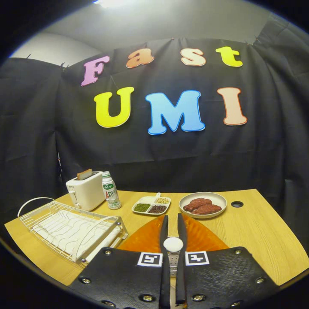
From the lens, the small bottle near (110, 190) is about 571mm away.
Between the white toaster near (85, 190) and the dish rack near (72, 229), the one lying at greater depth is the white toaster.
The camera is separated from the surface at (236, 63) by 672mm.
